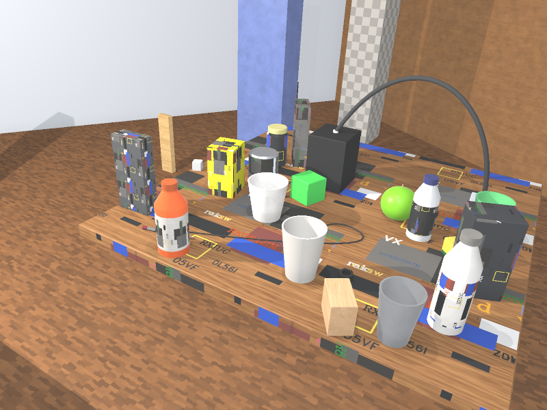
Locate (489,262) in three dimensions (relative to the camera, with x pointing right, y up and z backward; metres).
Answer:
(0.371, -0.099, -0.762)

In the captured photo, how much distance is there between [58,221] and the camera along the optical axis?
2442 millimetres

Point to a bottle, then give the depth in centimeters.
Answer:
[457, 285], 67.2 centimeters

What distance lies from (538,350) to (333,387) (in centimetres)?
86.4

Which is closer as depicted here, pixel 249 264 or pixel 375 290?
pixel 375 290

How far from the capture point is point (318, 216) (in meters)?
1.038

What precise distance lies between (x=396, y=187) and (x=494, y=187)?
0.389 metres

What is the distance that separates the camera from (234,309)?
188.8cm

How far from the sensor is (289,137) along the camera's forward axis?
1515mm

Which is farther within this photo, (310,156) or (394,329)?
(310,156)

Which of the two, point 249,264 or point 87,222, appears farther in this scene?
point 87,222

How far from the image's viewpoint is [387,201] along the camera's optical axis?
1009 millimetres

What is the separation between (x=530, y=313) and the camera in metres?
1.950

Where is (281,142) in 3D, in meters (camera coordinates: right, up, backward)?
(0.022, 0.175, -1.241)

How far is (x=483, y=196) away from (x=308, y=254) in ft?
1.487

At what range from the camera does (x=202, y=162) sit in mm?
1240

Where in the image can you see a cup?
(267, 199)

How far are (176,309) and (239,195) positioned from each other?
94.4 centimetres

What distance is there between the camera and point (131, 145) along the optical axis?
93.7cm

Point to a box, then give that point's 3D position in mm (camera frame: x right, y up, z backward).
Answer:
(301, 132), at (78, 204, -1240)
